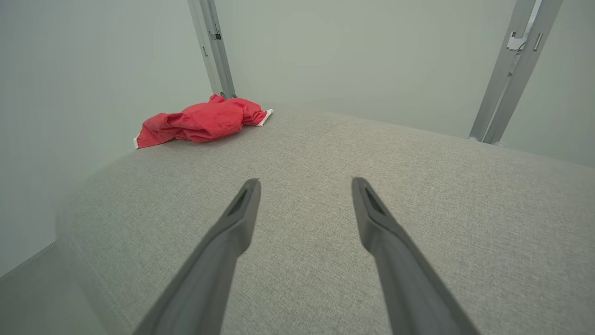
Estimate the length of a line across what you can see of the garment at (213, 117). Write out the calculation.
True span ≈ 26.7 cm
Endpoints: (135, 142), (256, 104)
Span in the image = √((256 − 135)² + (142 − 104)²) = 127 px
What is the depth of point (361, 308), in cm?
18.8
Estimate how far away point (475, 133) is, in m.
0.633
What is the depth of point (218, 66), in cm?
99.4
